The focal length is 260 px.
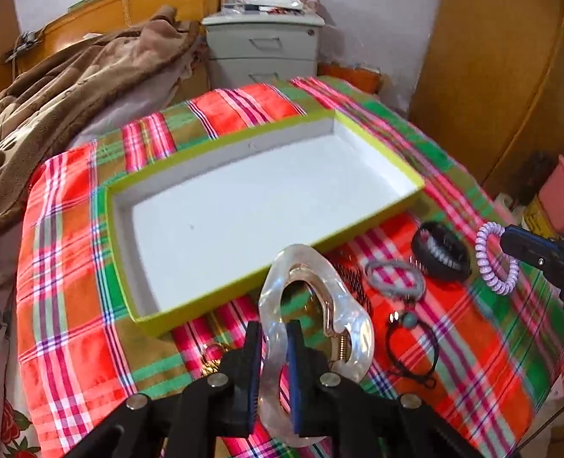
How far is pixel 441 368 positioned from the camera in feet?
0.530

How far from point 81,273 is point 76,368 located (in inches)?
3.54

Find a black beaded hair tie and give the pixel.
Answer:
[413, 347]

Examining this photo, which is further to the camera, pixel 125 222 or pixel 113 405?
pixel 125 222

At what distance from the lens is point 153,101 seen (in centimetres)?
55.4

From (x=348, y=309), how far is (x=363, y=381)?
0.075 meters

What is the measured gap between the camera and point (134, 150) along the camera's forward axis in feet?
0.982

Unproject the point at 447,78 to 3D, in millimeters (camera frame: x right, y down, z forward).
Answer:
(759, -721, 895)

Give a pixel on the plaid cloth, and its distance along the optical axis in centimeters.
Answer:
(74, 266), 19.6 centimeters

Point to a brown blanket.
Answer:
[40,107]

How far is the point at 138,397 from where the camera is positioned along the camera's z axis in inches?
2.36

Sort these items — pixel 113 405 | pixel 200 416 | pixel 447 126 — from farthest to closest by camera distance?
pixel 447 126 → pixel 113 405 → pixel 200 416

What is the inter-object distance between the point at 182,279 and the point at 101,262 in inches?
3.51

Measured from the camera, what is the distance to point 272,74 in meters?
0.856

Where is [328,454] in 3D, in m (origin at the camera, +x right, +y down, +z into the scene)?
(0.033, 0.147, 0.125)

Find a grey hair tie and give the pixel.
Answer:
(394, 278)

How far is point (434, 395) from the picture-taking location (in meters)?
0.148

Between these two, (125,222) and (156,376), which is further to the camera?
(125,222)

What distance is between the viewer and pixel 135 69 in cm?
51.4

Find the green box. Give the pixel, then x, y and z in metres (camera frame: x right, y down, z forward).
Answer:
(122,240), at (-0.141, 0.007, 0.202)

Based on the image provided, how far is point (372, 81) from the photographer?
1.071m

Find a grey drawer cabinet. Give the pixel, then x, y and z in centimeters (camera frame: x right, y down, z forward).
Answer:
(263, 47), at (-5.7, -64.2, 76.6)

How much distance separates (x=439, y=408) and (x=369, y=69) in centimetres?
135.1
